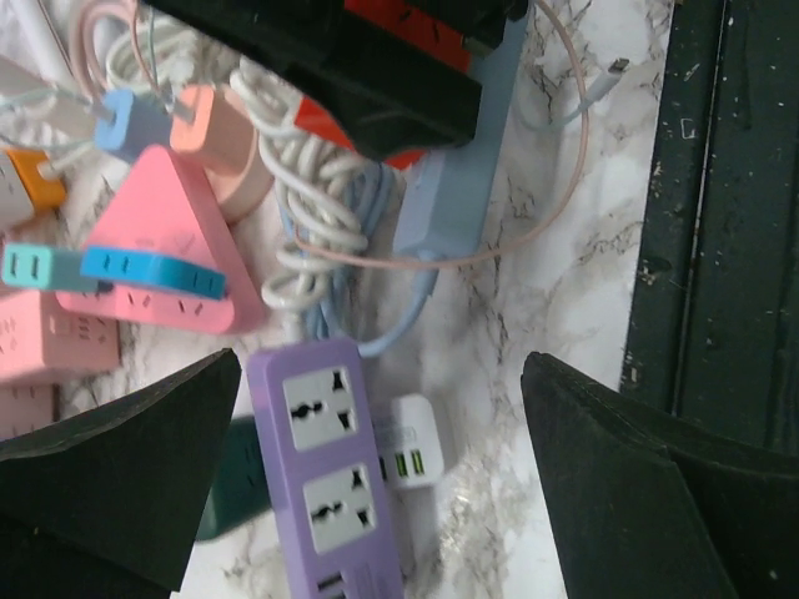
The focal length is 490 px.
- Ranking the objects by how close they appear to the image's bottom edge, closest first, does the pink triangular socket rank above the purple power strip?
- No
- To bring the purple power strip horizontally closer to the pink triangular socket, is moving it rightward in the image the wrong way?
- Yes
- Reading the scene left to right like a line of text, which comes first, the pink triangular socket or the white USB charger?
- The pink triangular socket
